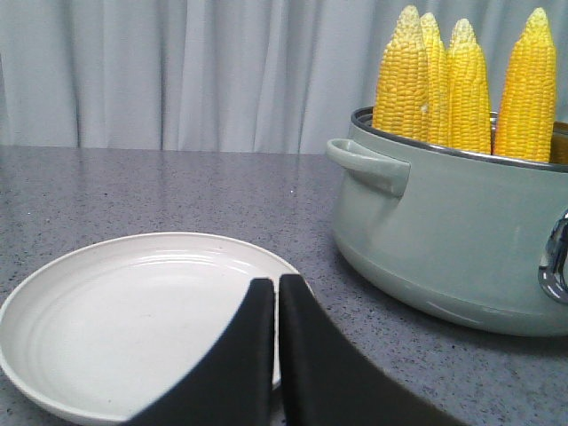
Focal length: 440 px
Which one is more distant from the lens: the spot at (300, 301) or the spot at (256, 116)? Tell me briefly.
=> The spot at (256, 116) lies farther out.
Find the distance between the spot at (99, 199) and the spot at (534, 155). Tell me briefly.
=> About 0.461 m apart.
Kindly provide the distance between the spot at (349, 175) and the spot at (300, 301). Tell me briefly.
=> approx 0.266 m
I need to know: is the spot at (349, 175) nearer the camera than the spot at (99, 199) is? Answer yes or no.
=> yes
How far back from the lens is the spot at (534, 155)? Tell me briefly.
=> The spot at (534, 155) sits about 0.409 m away.
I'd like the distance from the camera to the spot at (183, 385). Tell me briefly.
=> 0.070 m.
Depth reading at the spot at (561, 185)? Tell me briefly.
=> Roughly 0.265 m.
